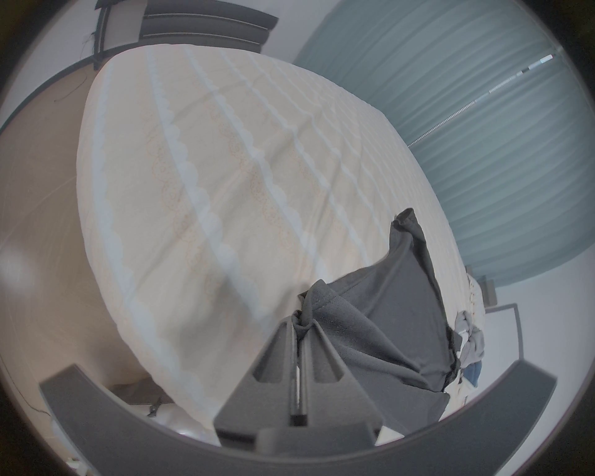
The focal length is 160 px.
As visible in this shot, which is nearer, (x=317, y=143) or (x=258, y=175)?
(x=258, y=175)

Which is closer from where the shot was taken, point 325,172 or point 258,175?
point 258,175

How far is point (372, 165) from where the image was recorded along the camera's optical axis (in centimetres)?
32.5

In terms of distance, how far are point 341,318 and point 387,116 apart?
1672 millimetres

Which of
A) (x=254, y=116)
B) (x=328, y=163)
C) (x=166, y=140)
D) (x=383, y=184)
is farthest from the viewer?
(x=383, y=184)

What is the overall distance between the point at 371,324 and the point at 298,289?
0.10 m

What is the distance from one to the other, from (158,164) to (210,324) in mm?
137

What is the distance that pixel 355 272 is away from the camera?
0.601 feet

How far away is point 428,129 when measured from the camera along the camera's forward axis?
928 mm

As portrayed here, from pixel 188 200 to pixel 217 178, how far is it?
0.03m

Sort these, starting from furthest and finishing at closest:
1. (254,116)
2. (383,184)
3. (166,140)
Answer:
(383,184), (254,116), (166,140)

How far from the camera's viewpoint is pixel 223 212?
4.93 inches

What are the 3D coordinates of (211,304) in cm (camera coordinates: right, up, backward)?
(-6.1, -4.7, -10.1)

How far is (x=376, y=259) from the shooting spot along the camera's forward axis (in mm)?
219

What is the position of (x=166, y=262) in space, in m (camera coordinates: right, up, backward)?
(-0.091, -0.017, -0.092)

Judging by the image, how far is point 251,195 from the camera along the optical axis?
145mm

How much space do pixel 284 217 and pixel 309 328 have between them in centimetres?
10.7

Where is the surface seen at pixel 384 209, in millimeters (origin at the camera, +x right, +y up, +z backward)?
(167, 54, -284)

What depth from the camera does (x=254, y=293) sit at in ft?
0.39

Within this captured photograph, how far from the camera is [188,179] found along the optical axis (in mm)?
115

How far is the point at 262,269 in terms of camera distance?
0.13 metres

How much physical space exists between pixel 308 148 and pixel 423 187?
747 millimetres

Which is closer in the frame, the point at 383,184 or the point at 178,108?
the point at 178,108
